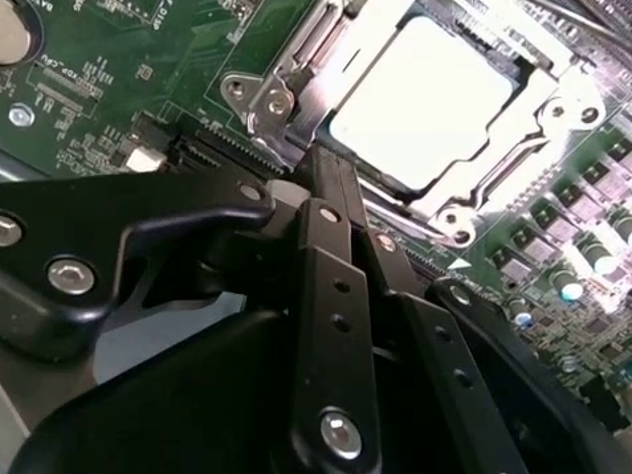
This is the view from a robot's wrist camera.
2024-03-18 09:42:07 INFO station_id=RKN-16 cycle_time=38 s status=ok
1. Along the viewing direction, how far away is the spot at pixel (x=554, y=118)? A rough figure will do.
I'd estimate 159mm.
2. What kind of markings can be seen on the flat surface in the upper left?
White printed letters and lines
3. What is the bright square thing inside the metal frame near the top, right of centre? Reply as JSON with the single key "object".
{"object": "cpu"}
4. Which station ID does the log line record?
RKN-16
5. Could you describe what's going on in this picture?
A black mechanical gripper with jointed fingers and silver screws reaches over a green circuit board. A shiny processor sits in a metal socket frame near the top, with many small electronic components on the right. A strong light makes the processor and its frame look almost white.
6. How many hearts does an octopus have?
An octopus has three hearts.
